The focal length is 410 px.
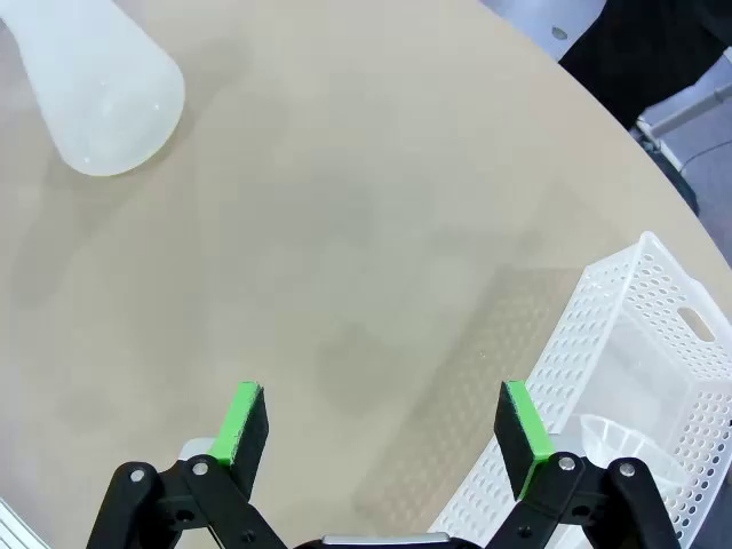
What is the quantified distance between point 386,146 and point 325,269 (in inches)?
3.80

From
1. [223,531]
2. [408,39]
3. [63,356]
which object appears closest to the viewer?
[223,531]

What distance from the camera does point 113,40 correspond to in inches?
6.49

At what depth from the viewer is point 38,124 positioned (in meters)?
0.236

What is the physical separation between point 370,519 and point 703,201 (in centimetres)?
211.4

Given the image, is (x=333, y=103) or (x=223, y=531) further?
(x=333, y=103)

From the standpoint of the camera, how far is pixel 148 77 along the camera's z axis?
8.09 inches

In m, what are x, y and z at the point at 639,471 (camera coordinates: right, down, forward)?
(0.067, 0.046, 0.080)

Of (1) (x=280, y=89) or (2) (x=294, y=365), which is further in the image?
(1) (x=280, y=89)

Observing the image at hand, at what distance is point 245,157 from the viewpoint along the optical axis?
10.30 inches

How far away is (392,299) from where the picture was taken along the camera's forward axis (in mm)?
266

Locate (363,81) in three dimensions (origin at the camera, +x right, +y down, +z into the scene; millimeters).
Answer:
(-4, -149, 284)

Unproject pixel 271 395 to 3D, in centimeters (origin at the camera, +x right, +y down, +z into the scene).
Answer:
(-6.0, 6.9, 24.6)

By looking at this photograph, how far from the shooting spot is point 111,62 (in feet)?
0.568

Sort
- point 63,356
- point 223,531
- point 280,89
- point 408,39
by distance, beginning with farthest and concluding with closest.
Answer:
point 408,39
point 280,89
point 63,356
point 223,531

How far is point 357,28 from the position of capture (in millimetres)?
290

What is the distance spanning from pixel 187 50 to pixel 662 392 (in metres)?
0.490

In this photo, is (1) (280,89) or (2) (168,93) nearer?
(2) (168,93)

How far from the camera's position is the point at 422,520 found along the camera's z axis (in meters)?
0.250

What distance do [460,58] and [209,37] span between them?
203 millimetres

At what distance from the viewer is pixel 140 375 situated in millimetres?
232

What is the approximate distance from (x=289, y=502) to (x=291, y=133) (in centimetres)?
24.5

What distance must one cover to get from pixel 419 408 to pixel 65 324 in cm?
24.5
